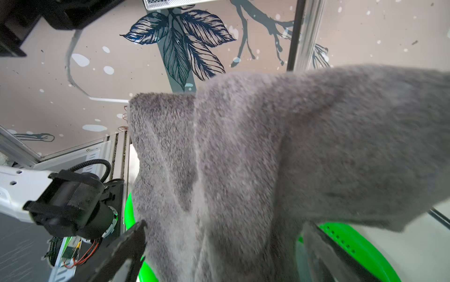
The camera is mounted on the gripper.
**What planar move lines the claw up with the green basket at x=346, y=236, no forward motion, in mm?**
Right: 174 mm and down: 129 mm

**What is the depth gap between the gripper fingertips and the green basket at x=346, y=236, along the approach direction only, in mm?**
83 mm

